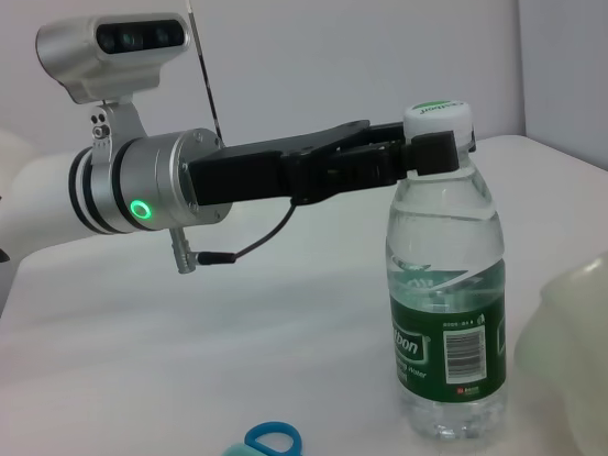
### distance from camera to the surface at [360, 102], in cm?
77.6 centimeters

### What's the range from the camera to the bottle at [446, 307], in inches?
12.7 inches

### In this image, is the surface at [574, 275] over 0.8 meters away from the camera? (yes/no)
no

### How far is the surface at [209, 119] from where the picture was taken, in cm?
74.5 centimeters

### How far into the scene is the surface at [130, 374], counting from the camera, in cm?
48.4 centimeters

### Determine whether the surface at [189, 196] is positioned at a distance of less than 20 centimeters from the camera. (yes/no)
no

